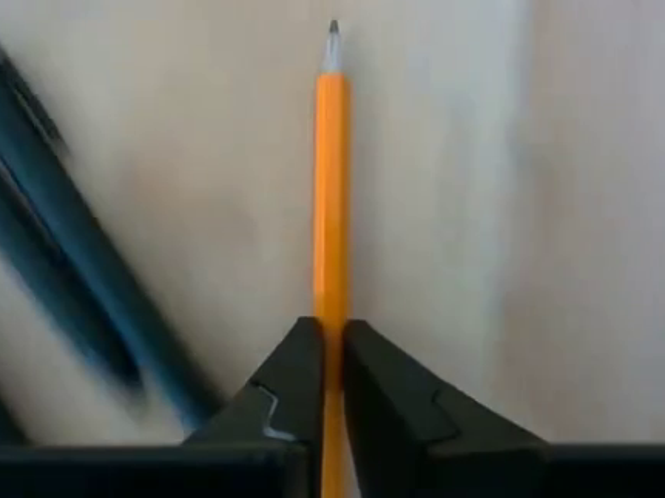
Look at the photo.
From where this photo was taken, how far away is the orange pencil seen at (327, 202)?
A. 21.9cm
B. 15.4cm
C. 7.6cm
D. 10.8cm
D.
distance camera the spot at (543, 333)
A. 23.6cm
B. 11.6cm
B.
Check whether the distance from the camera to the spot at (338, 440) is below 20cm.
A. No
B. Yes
B.
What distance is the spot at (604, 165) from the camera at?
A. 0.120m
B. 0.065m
A.
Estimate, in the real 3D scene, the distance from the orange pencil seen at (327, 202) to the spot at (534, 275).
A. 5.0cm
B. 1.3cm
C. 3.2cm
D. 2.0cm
A.
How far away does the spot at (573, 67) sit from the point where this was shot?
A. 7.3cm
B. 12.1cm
B.
